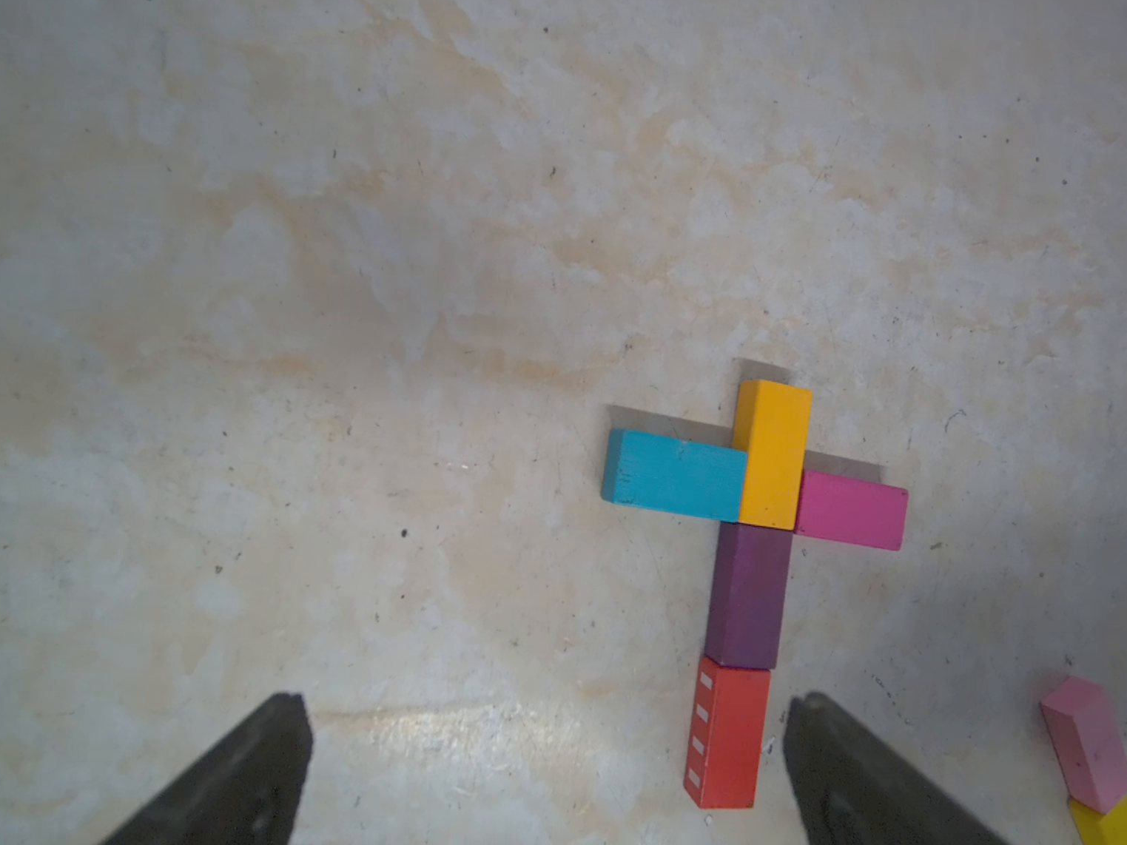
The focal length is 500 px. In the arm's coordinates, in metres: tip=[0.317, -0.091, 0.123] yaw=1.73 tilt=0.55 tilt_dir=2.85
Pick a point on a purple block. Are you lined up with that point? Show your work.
Purple block: pixel (749, 596)
Going straight down, the gripper lands at: (459, 561)
Offset right in the picture ≈ 0.124 m
Offset up in the picture ≈ -0.019 m
Picture right, in the arm's axes = (cos(yaw), sin(yaw)) = (cos(1.73), sin(1.73)) = (-0.159, 0.987)
Picture up, in the arm's axes = (-sin(yaw), cos(yaw)) = (-0.987, -0.159)
Move = offset right × picture right + offset up × picture up = 0.124 × (-0.159, 0.987) + (-0.019) × (-0.987, -0.159) = (-0.001, 0.125) m
Target = tip + move = (0.317, -0.091) + (-0.001, 0.125) = (0.316, 0.034) m
Length of the move = √((-0.001)² + 0.125²) = 0.125 m
Lined up (within 0.02 m)? 0.125 ≥ 0.02, so no
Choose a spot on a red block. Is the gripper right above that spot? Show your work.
Red block: pixel (727, 732)
Going straight down, the gripper lands at: (459, 561)
Offset right in the picture ≈ 0.113 m
Offset up in the picture ≈ -0.073 m
Picture right, in the arm's axes = (cos(yaw), sin(yaw)) = (cos(1.73), sin(1.73)) = (-0.159, 0.987)
Picture up, in the arm's axes = (-sin(yaw), cos(yaw)) = (-0.987, -0.159)
Move = offset right × picture right + offset up × picture up = 0.113 × (-0.159, 0.987) + (-0.073) × (-0.987, -0.159) = (0.054, 0.123) m
Target = tip + move = (0.317, -0.091) + (0.054, 0.123) = (0.371, 0.032) m
Length of the move = √(0.054² + 0.123²) = 0.134 m
Lined up (within 0.02 m)? 0.134 ≥ 0.02, so no
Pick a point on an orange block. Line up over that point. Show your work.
Orange block: pixel (773, 453)
Going straight down, the gripper lands at: (459, 561)
Offset right in the picture ≈ 0.135 m
Offset up in the picture ≈ 0.039 m
Picture right, in the arm's axes = (cos(yaw), sin(yaw)) = (cos(1.73), sin(1.73)) = (-0.159, 0.987)
Picture up, in the arm's axes = (-sin(yaw), cos(yaw)) = (-0.987, -0.159)
Move = offset right × picture right + offset up × picture up = 0.135 × (-0.159, 0.987) + 0.039 × (-0.987, -0.159) = (-0.060, 0.127) m
Target = tip + move = (0.317, -0.091) + (-0.060, 0.127) = (0.257, 0.036) m
Length of the move = √((-0.060)² + 0.127²) = 0.140 m
Lined up already (within 0.02 m)? 0.140 ≥ 0.02, so no
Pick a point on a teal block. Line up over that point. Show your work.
Teal block: pixel (673, 473)
Going straight down, the gripper lands at: (459, 561)
Offset right in the picture ≈ 0.087 m
Offset up in the picture ≈ 0.032 m
Picture right, in the arm's axes = (cos(yaw), sin(yaw)) = (cos(1.73), sin(1.73)) = (-0.159, 0.987)
Picture up, in the arm's axes = (-sin(yaw), cos(yaw)) = (-0.987, -0.159)
Move = offset right × picture right + offset up × picture up = 0.087 × (-0.159, 0.987) + 0.032 × (-0.987, -0.159) = (-0.045, 0.081) m
Target = tip + move = (0.317, -0.091) + (-0.045, 0.081) = (0.272, -0.010) m
Length of the move = √((-0.045)² + 0.081²) = 0.093 m
Lined up already (within 0.02 m)? 0.093 ≥ 0.02, so no
